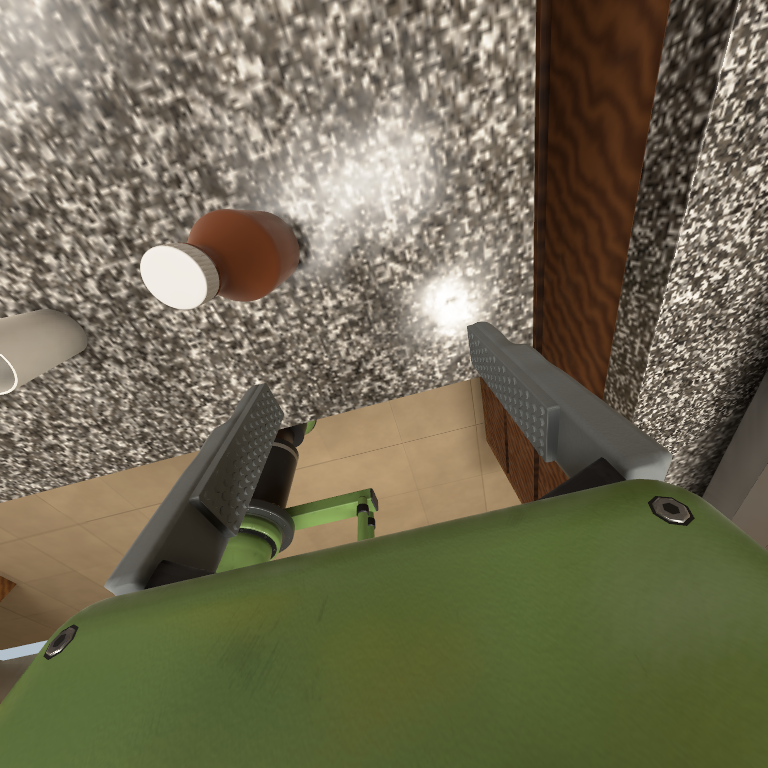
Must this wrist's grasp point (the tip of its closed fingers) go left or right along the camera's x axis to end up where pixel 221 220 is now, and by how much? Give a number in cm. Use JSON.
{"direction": "left", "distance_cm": 10.9}

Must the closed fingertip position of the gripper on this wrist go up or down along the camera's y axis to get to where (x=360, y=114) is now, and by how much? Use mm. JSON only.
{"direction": "up", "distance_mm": 242}

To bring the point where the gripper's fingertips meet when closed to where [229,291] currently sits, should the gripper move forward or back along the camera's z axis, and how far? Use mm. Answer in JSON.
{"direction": "forward", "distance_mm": 57}

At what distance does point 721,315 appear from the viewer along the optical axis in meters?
0.388

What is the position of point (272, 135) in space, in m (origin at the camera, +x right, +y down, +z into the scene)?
(-0.104, -0.232, 0.262)

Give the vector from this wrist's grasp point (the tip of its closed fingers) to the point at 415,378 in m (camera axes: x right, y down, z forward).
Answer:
(0.053, -0.002, 0.260)

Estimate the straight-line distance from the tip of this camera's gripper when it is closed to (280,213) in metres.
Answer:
0.248

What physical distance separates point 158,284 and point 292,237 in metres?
0.165

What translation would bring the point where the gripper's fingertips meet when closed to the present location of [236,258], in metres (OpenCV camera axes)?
(-0.094, -0.081, 0.047)

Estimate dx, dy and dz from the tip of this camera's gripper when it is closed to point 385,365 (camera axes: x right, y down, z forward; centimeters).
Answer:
(1.0, -2.0, 24.6)

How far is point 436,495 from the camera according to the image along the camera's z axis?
197.6cm

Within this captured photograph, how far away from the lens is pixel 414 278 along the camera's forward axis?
1.100ft

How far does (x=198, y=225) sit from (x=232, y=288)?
0.166 ft

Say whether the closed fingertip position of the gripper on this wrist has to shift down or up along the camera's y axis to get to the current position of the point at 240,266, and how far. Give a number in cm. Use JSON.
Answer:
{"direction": "up", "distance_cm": 7.7}

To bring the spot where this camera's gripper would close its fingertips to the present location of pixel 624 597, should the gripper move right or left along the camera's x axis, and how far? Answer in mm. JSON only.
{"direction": "right", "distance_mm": 35}

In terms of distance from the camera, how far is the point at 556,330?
25.48 inches

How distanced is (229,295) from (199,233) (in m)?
0.042

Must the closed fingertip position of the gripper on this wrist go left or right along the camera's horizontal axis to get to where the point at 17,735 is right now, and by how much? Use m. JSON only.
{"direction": "left", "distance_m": 0.040}

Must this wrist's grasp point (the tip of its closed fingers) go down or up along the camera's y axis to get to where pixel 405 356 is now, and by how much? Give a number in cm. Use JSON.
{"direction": "up", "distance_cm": 3.2}

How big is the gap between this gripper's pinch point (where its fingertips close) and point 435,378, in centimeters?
27.5
